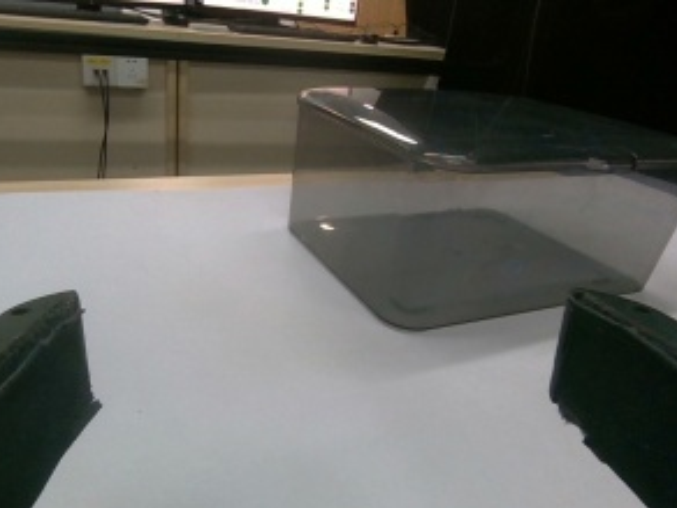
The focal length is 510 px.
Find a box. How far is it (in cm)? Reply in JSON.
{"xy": [485, 209], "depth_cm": 25.6}
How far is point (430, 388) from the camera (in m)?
0.24
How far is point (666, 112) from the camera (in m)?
1.15
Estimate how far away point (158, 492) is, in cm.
18.0
